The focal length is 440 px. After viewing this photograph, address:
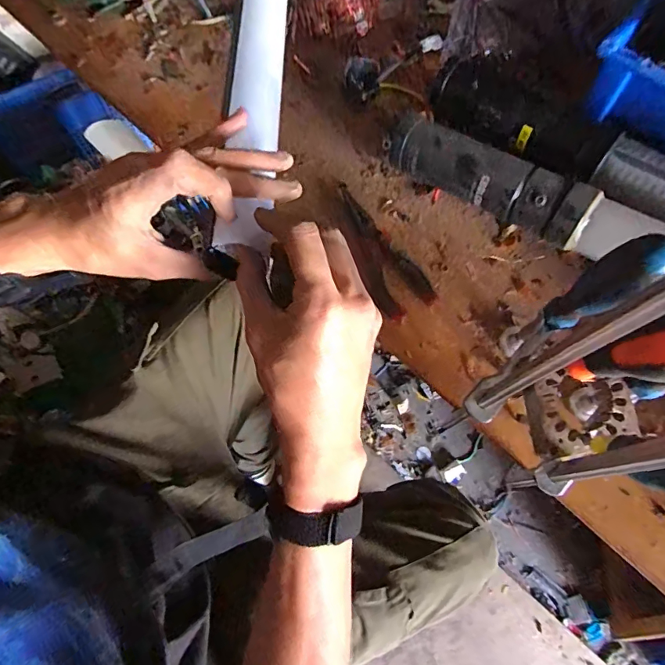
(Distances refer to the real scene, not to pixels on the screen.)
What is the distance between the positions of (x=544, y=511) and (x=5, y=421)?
1.123 meters

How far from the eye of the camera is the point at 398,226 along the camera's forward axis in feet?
1.523

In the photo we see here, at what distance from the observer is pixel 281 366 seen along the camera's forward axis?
255 millimetres

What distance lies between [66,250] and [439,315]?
0.307 meters

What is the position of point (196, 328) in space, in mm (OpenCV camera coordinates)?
(-181, -1, 596)

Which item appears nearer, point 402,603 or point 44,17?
point 402,603

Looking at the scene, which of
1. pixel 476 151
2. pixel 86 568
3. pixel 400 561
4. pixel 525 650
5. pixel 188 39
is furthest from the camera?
pixel 525 650

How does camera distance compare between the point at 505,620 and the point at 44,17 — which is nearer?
the point at 44,17

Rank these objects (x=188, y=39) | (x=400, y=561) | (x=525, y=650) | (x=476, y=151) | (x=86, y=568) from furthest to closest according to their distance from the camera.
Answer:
1. (x=525, y=650)
2. (x=188, y=39)
3. (x=400, y=561)
4. (x=476, y=151)
5. (x=86, y=568)

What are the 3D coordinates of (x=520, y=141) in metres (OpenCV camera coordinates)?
(0.185, -0.183, 0.451)

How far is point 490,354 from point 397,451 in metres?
0.725

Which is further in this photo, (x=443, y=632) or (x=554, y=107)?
(x=443, y=632)

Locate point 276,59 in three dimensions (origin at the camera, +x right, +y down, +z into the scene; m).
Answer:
(-0.047, -0.226, 0.399)

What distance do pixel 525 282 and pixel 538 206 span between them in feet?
0.249

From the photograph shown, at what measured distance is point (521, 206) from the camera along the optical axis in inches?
15.92

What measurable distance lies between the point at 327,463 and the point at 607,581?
3.324 ft

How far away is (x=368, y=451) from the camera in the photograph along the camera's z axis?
1.082 metres

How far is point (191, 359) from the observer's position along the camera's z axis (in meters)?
0.576

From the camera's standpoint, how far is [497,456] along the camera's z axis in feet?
3.550

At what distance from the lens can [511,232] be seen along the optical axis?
18.07 inches

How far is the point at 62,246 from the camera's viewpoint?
30.3cm

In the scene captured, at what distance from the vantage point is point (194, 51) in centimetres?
56.3

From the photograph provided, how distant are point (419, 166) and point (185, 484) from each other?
43.4cm
